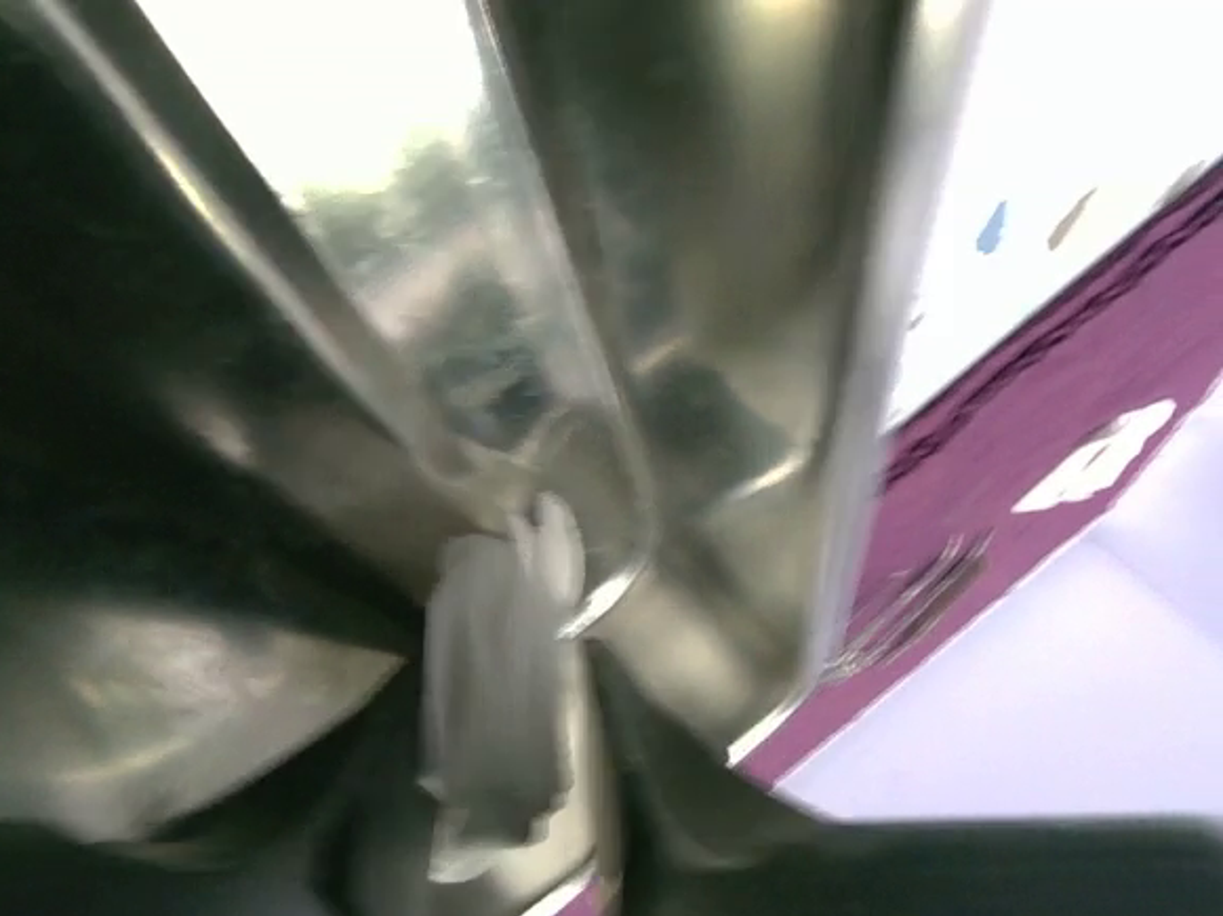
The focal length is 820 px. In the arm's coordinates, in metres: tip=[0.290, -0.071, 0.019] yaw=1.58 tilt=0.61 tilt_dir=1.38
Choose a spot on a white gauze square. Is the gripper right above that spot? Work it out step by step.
White gauze square: at (491, 695)
Going straight down, the gripper lands at: (487, 605)
Gap right in the image ≈ -0.013 m
Gap up in the image ≈ 0.024 m, ignoring height (the point only appears below the landing spot because of the viewpoint)
Image right, in the arm's axes = (cos(yaw), sin(yaw)) = (cos(1.58), sin(1.58)) = (-0.009, 1.000)
Image up, in the arm's axes = (-sin(yaw), cos(yaw)) = (-1.000, -0.009)
Move = gap right × image right + gap up × image up = -0.013 × (-0.009, 1.000) + 0.024 × (-1.000, -0.009) = (-0.024, -0.013) m
New position = tip + move = (0.290, -0.071) + (-0.024, -0.013) = (0.266, -0.084) m
Length of the move = √((-0.024)² + (-0.013)²) = 0.027 m
Lined up (within 0.02 m)? 0.027 ≥ 0.02, so no
